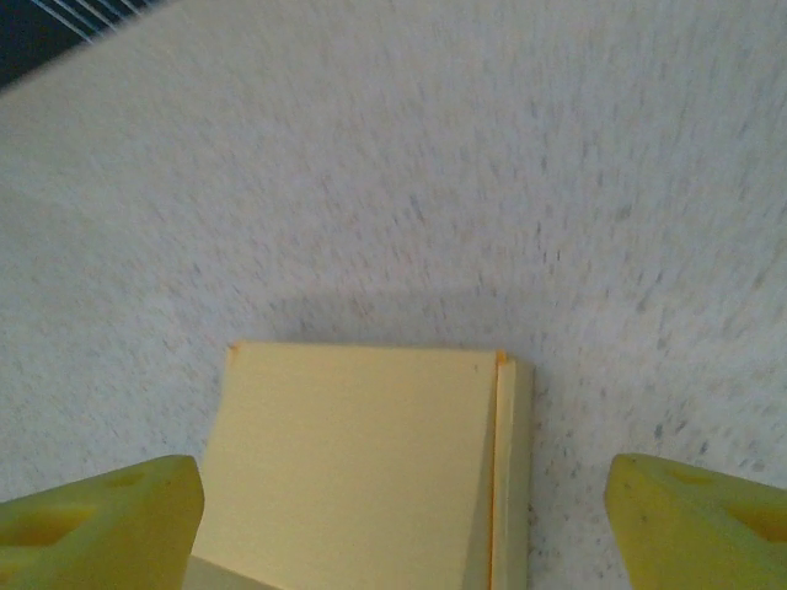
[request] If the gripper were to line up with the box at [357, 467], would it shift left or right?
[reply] left
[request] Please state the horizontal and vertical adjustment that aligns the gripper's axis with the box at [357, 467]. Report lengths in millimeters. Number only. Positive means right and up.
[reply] [-17, -76]
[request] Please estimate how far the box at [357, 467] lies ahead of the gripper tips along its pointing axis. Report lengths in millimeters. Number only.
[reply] 77
